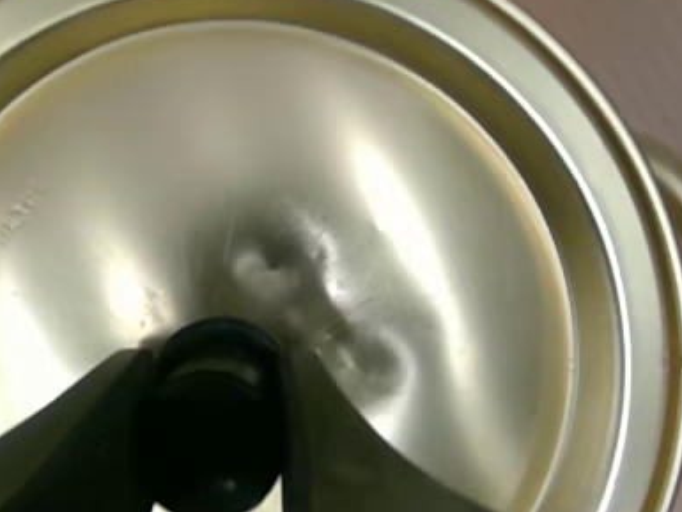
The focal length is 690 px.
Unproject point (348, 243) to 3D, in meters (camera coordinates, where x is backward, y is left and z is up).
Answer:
(-0.159, -0.001, 0.003)

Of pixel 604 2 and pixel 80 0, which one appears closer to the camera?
pixel 80 0

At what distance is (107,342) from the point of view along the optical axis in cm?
15.7

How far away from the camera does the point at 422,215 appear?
0.16 metres

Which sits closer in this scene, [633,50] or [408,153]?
[408,153]

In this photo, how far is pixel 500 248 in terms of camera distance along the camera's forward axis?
0.16m

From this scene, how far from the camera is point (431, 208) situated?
158mm

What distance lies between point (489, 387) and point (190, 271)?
7.3 cm

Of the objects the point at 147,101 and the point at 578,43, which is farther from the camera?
the point at 578,43

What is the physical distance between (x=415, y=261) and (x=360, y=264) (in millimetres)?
13

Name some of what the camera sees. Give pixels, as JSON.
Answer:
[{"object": "knob", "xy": [213, 420]}]

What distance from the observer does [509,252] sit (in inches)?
6.25

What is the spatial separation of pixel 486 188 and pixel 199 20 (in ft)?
0.25

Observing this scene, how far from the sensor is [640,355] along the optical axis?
15.3 cm

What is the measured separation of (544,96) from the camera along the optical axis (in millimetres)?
150

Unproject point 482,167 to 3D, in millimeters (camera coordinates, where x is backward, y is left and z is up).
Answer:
(-157, -32, 20)

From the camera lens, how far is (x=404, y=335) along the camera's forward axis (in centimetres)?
16.1
